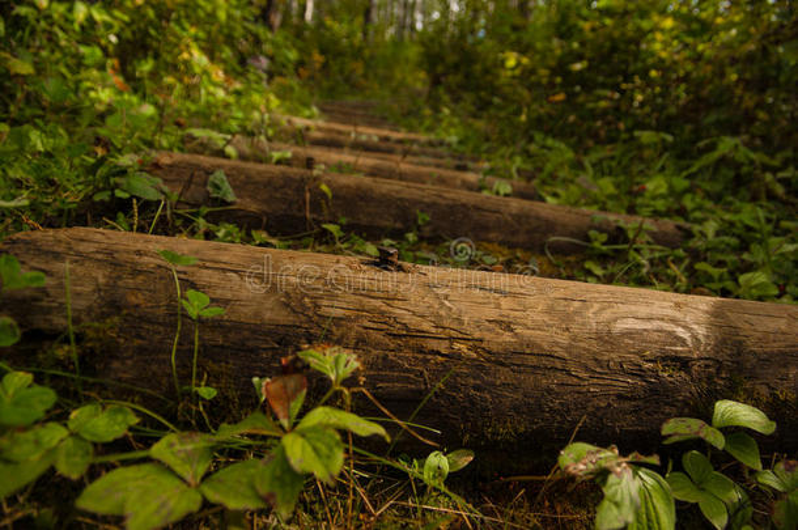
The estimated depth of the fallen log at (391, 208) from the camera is 801 millimeters.
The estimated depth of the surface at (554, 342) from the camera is 473 millimeters.
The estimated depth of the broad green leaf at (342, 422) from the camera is 355 millimeters.
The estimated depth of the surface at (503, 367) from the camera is 457 millimeters.
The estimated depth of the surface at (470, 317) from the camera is 479 millimeters.
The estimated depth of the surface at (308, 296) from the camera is 461 millimeters.
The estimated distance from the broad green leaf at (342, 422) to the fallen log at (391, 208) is 503 millimeters.
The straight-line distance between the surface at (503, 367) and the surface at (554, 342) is 66 millimeters.
